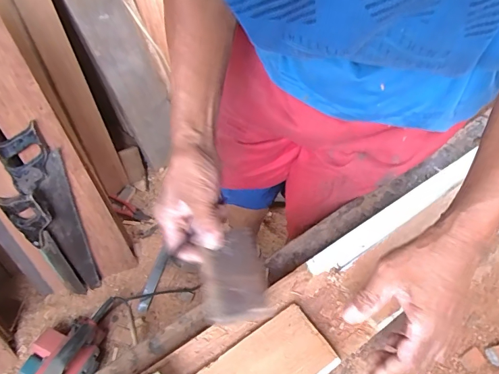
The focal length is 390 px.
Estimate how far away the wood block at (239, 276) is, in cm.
39.3
